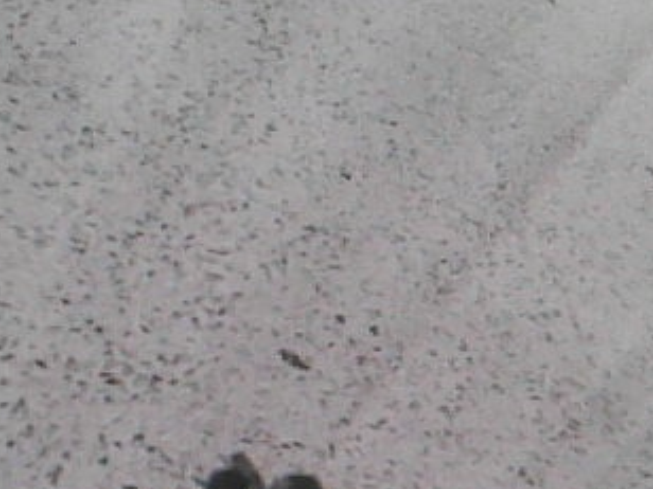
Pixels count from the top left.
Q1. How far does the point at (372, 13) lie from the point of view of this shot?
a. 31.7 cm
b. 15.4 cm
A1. a

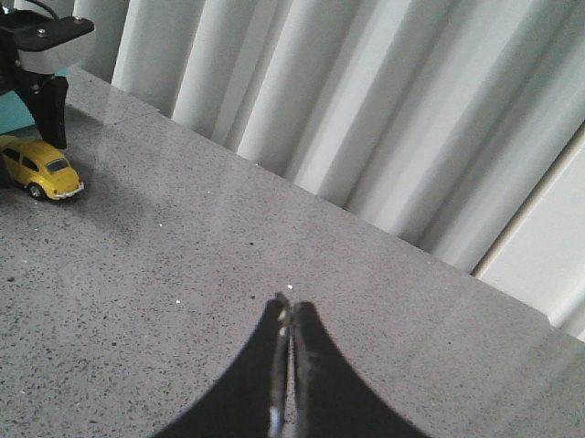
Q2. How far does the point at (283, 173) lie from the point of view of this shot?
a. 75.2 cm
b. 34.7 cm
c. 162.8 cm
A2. a

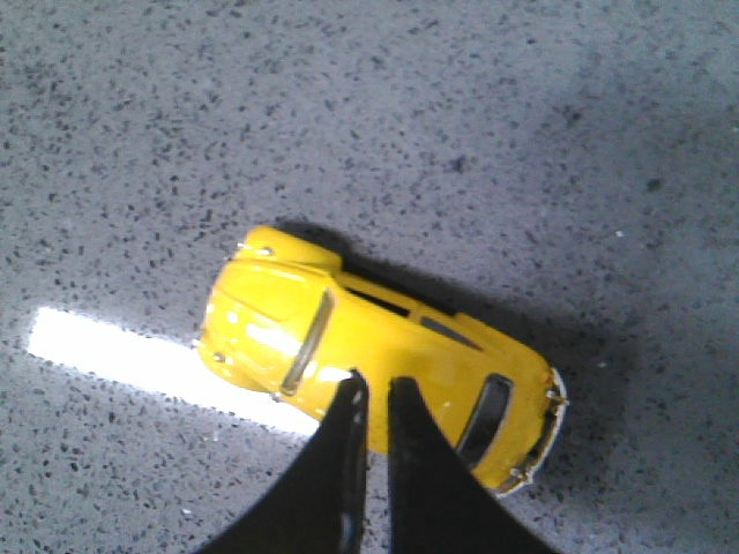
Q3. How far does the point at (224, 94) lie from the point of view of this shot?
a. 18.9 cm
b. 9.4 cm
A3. a

